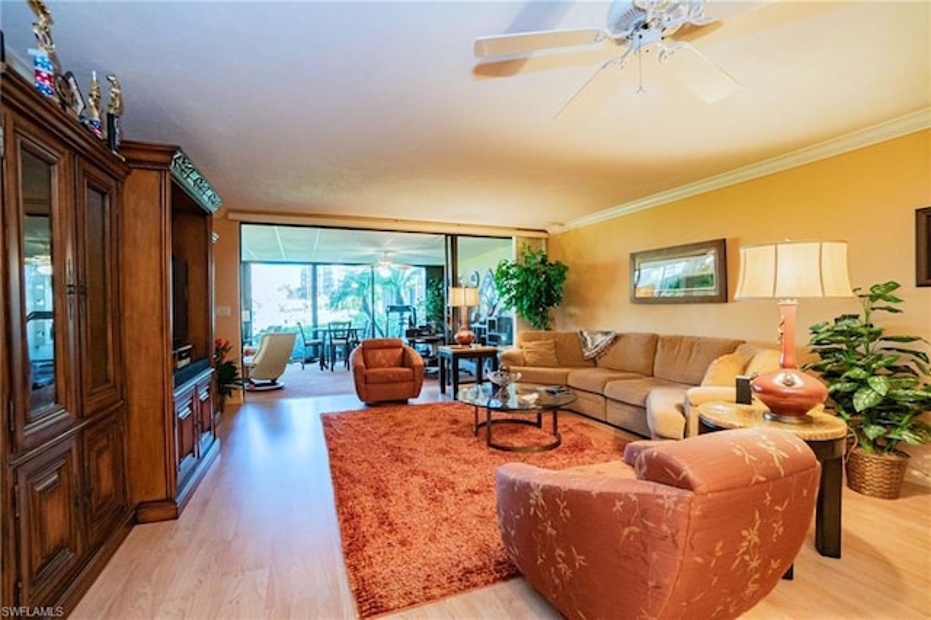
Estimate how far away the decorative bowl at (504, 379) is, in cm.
406.6
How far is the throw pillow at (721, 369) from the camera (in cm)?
327.1
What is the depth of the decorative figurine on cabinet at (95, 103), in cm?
204.9
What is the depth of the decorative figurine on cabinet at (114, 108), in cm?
217.8
